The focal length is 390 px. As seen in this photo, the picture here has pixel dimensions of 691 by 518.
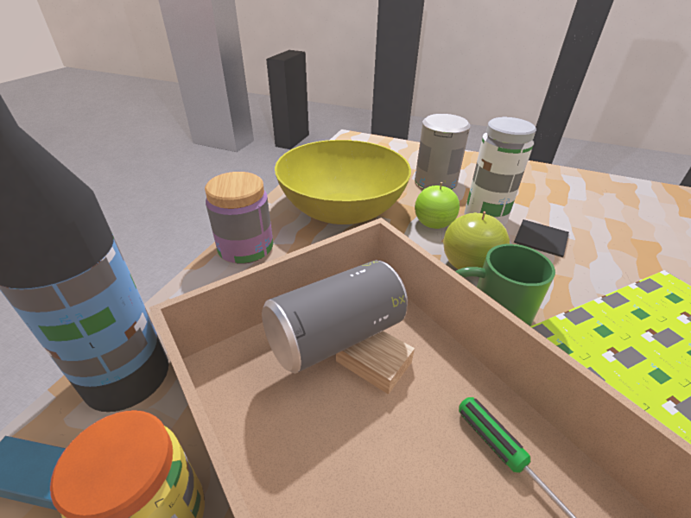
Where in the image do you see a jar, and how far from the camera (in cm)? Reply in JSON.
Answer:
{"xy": [500, 167], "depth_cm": 50.7}

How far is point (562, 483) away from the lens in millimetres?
299

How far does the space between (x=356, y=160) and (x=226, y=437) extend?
470 mm

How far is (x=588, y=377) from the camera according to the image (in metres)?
0.290

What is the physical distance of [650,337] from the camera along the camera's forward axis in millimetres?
392

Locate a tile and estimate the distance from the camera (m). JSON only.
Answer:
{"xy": [542, 237], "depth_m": 0.551}

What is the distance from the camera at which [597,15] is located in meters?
1.373

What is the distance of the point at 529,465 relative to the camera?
0.309 meters

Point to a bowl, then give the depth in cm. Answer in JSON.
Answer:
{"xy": [342, 180], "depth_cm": 65.2}

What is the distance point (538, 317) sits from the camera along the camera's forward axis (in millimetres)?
438

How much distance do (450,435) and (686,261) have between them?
443 millimetres

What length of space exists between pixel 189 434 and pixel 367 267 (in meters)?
0.211

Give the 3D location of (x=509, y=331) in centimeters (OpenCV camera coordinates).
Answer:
(14.3, 6.3, 33.9)

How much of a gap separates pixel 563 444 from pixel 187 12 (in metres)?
2.659

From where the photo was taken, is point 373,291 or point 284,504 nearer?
point 284,504

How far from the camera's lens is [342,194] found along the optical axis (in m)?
0.637

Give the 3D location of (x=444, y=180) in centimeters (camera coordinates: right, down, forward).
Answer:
(16.2, -13.0, 63.5)

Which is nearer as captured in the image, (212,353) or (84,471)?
(84,471)

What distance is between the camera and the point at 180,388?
1.185ft

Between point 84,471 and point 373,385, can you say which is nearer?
point 84,471
